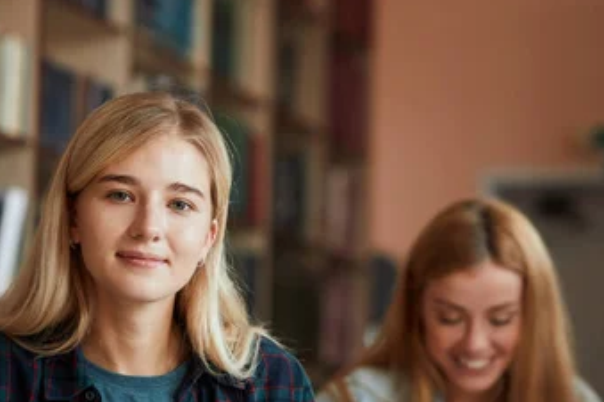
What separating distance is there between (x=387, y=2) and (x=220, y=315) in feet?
16.6

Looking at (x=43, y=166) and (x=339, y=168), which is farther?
(x=339, y=168)

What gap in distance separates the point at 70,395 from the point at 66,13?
2.70 meters

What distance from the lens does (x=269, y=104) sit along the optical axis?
550 centimetres

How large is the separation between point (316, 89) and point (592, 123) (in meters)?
1.19

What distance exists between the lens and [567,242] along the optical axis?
20.9ft

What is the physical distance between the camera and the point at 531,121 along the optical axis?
644 centimetres

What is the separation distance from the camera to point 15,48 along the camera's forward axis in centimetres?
395

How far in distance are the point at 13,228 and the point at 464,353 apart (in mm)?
1816

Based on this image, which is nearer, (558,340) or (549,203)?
(558,340)

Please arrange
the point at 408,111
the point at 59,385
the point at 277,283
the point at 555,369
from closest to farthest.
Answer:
1. the point at 59,385
2. the point at 555,369
3. the point at 277,283
4. the point at 408,111

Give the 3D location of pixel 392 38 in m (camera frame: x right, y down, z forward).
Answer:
(0.40, -0.71, 6.74)

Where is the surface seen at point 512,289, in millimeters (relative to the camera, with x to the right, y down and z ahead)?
(332, 139, 2432)

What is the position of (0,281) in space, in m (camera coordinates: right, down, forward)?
(-0.76, 0.20, 3.92)

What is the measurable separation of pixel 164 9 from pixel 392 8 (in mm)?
2122

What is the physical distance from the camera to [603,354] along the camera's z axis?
3010 millimetres

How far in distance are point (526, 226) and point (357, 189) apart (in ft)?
12.5

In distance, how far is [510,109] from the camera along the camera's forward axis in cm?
646

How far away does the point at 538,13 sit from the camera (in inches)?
255

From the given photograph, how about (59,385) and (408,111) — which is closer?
(59,385)

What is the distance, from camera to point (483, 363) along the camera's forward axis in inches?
94.6

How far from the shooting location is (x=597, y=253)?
6.23 meters

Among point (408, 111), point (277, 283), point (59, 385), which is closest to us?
point (59, 385)
